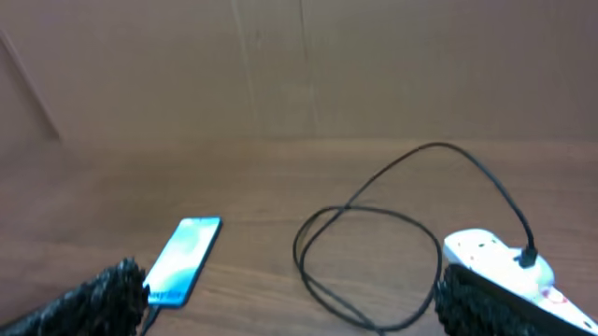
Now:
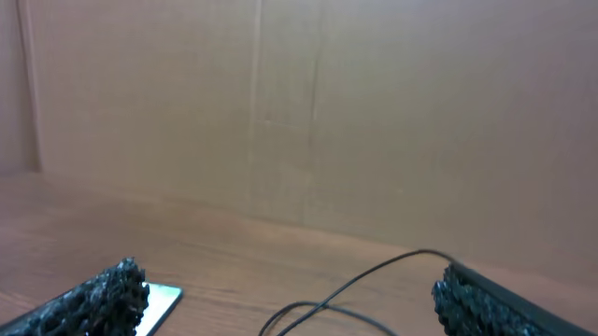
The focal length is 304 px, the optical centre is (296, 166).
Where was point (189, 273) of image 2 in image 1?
[223, 202]
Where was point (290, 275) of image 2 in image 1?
[312, 187]
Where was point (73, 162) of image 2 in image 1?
[85, 124]
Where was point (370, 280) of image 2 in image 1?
[386, 177]
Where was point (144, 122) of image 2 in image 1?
[136, 69]
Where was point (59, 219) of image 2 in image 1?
[95, 180]
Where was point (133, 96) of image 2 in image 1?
[115, 44]
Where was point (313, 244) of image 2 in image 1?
[328, 153]
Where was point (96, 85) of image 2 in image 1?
[75, 40]
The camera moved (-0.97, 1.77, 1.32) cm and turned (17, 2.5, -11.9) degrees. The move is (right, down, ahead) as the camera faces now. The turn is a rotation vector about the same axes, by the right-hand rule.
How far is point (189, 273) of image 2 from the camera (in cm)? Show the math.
Match in image 1: (223, 202)
Lens distortion: small
Corrected for the turn = (223, 202) rotated by (-17, -2.5, 11.9) degrees = (186, 281)
Shift in y = 281 - 273 = 8 px, too small to triangulate
Estimated depth ≈ 49.0 cm
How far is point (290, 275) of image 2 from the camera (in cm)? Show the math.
Match in image 1: (312, 187)
Lens distortion: small
Corrected for the turn = (312, 187) rotated by (-17, -2.5, 11.9) degrees = (285, 283)
Shift in y = 283 - 275 = 8 px, too small to triangulate
Estimated depth ≈ 50.6 cm
